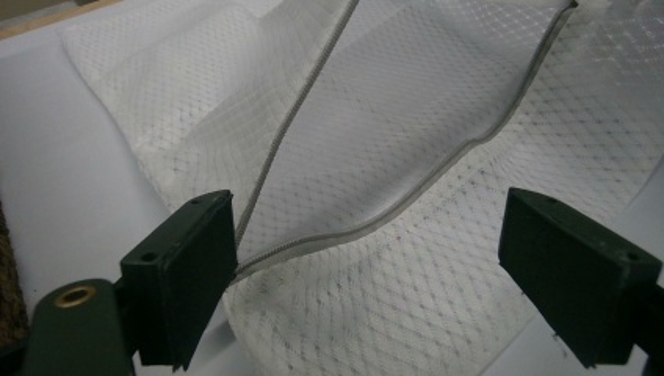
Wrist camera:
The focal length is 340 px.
Prompt: which one is more distant the spot at <423, 21> or the spot at <318, 278>
Response: the spot at <423, 21>

Prompt: i need the depth for the spot at <298, 127>
(in inches)
Response: 8.1 in

Prompt: How far are the spot at <298, 127> and the spot at <423, 21> from each other (inches)?
Response: 5.9 in

Prompt: Give me the direct distance from the spot at <381, 312> to the spot at <318, 278>. (in inches)
Response: 1.2 in

Prompt: Which has the lower depth value, the spot at <146, 54> or the spot at <417, 260>?
Response: the spot at <417, 260>

Prompt: What's the distance from my viewpoint to the spot at <381, 312> (inches)?
Response: 5.3 in

Prompt: What distance is the spot at <437, 329> from the camera at (inches)?
Response: 5.1 in

Prompt: How far off is the spot at <417, 260> from the spot at <437, 329> (inches)?
Response: 1.1 in

